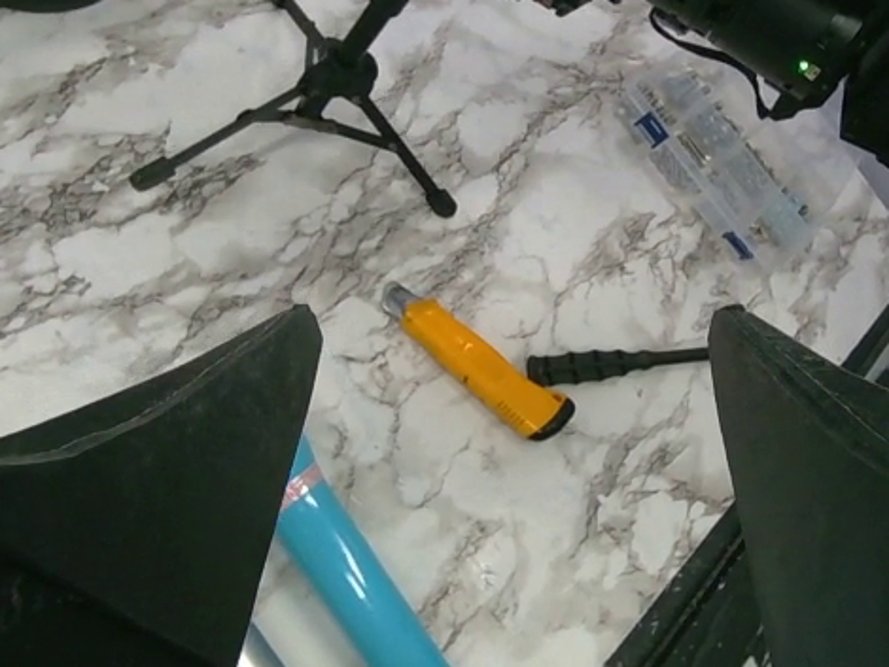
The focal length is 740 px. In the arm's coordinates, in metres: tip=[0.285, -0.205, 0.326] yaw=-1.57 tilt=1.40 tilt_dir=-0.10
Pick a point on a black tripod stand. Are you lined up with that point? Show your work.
Black tripod stand: pixel (337, 72)
Where the gripper would land, going straight down: (250, 516)
Error right in the picture ~ -0.009 m (as if seen from straight overhead; perspective puts the point's pixel right of the landing spot)
Error up in the picture ~ 0.222 m
Picture right, in the arm's axes = (cos(yaw), sin(yaw)) = (cos(-1.57), sin(-1.57)) = (0.001, -1.000)
Picture up, in the arm's axes = (-sin(yaw), cos(yaw)) = (1.000, 0.001)
Move = error right * picture right + error up * picture up = -0.009 * (0.001, -1.000) + 0.222 * (1.000, 0.001) = (0.222, 0.009) m
Target = tip + move = (0.285, -0.205) + (0.222, 0.009) = (0.507, -0.196) m
Length of the move = sqrt(0.222**2 + 0.009**2) = 0.222 m
Lined up (within 0.02 m)? 0.222 >= 0.02, so no
